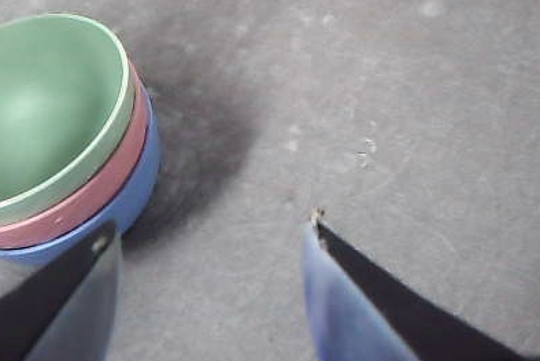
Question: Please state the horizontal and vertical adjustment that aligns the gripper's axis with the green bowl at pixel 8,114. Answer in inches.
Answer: Left: 5.7 inches; down: 3.4 inches

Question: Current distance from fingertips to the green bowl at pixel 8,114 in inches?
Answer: Approx. 13.4 inches

